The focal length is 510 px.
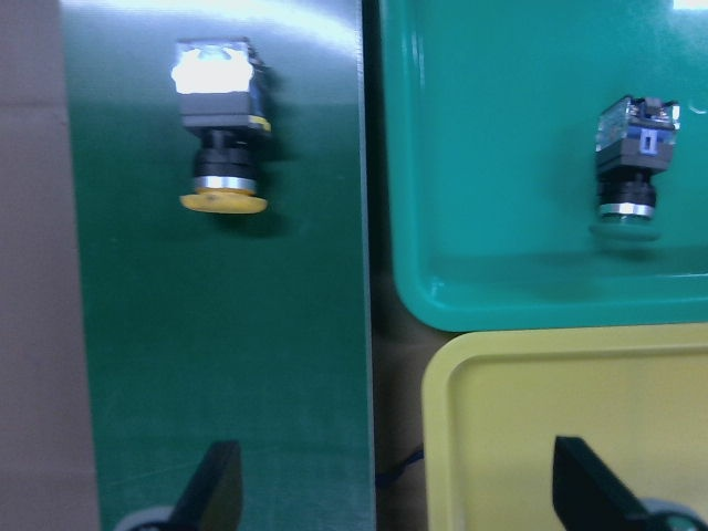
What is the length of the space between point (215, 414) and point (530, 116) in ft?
0.822

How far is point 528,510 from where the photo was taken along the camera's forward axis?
1.103 feet

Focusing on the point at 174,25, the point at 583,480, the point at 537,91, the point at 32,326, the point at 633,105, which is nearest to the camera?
the point at 583,480

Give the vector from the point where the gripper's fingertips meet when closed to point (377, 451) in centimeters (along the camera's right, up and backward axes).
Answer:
(0.1, -6.6, -17.9)

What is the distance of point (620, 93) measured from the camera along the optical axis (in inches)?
12.18

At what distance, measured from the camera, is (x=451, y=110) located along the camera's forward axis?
0.314 metres

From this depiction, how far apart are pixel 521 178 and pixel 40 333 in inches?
12.96

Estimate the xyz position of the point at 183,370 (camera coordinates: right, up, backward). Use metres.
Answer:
(-0.092, -0.056, -0.264)

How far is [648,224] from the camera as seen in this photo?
0.285 metres

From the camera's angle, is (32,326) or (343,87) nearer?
(343,87)

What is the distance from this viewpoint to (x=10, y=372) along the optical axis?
34.2 cm

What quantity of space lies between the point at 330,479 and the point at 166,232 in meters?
0.153

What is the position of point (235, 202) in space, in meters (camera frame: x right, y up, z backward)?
(-0.059, 0.028, -0.240)

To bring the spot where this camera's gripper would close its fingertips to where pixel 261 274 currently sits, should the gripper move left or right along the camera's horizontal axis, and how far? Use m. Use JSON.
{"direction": "left", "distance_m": 0.061}

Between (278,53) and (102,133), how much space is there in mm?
96

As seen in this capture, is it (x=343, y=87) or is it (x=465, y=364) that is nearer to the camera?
(x=343, y=87)

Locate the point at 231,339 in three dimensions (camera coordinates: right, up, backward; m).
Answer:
(-0.066, -0.039, -0.262)

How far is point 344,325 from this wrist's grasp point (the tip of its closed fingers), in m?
0.105

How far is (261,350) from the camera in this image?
0.262 metres

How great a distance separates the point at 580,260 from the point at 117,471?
0.293 metres

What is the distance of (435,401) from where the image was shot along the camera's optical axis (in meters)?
0.304

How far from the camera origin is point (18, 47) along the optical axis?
32.3 centimetres

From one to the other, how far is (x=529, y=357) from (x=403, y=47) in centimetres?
20.4

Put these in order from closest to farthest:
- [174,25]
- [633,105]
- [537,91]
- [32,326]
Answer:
[174,25]
[633,105]
[537,91]
[32,326]

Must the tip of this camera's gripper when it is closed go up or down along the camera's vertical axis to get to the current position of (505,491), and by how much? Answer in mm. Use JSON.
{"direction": "down", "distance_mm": 91}

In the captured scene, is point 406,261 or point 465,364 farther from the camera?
point 465,364

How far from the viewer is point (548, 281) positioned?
32.2 cm
